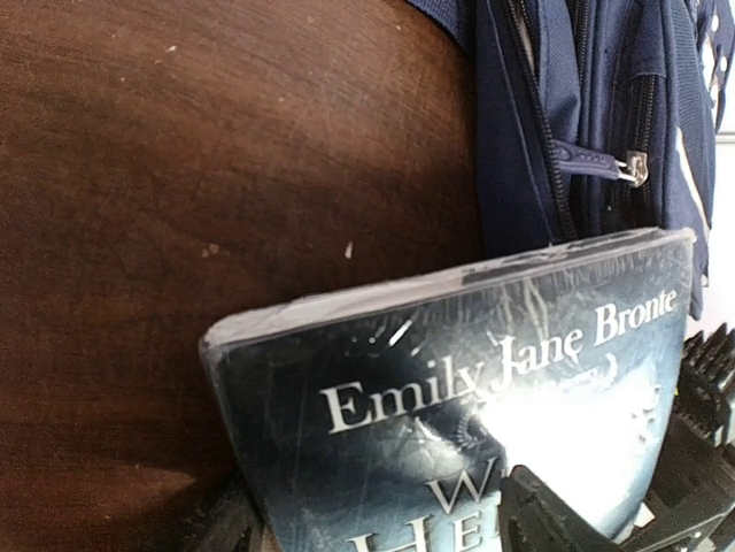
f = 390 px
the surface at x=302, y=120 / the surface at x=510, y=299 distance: 6.9 cm
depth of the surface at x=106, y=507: 6.9 cm
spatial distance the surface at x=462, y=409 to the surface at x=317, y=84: 9.1 cm
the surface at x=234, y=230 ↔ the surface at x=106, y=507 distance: 7.8 cm
